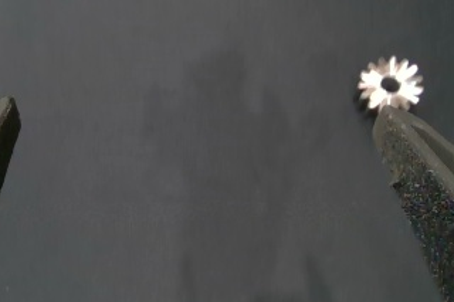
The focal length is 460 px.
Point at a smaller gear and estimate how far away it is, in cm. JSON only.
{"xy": [390, 87], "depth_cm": 39.5}
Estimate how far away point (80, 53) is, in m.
0.501
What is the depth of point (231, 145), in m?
0.433
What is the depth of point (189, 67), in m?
0.467
